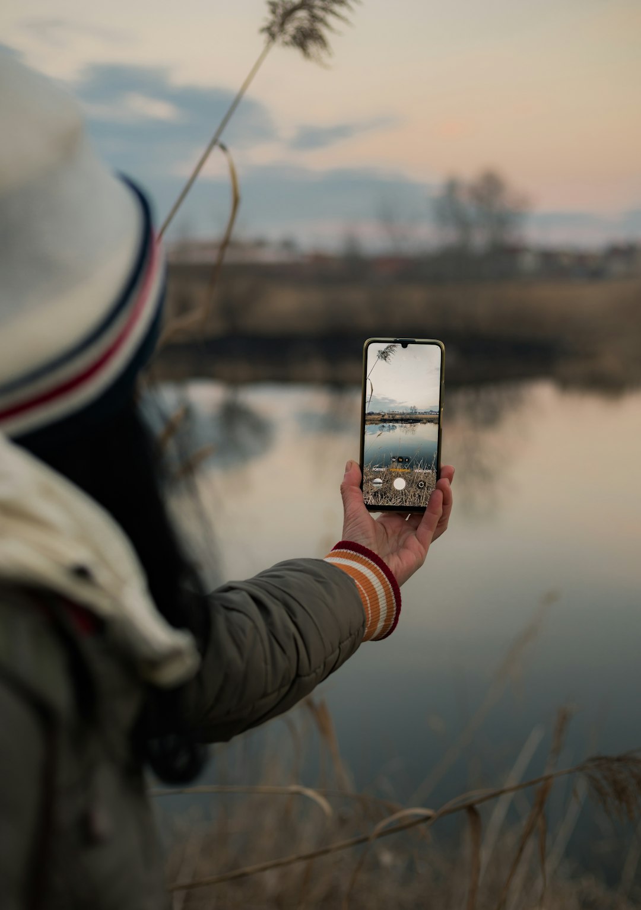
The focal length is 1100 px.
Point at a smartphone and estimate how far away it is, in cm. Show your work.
Location: (400, 422)
Edge pixels: (397, 509), (406, 339)
Span in pixels = sqrt((406 - 397)^2 + (509 - 339)^2) = 170 px
Physical span: about 16.6 cm
Distance = focal length * physical span / span in pixels = 1100 * 16.6 / 170 = 107.4 cm
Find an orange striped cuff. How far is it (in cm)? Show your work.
Location: (370, 587)
Edge pixels: (347, 540), (392, 632)
Span in pixels = sqrt((392 - 347)^2 + (632 - 540)^2) = 102 px
Physical span: about 8.6 cm
Distance = focal length * physical span / span in pixels = 1100 * 8.6 / 102 = 92.7 cm
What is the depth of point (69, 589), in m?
0.644
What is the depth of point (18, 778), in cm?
62.6
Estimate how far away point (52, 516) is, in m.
0.648
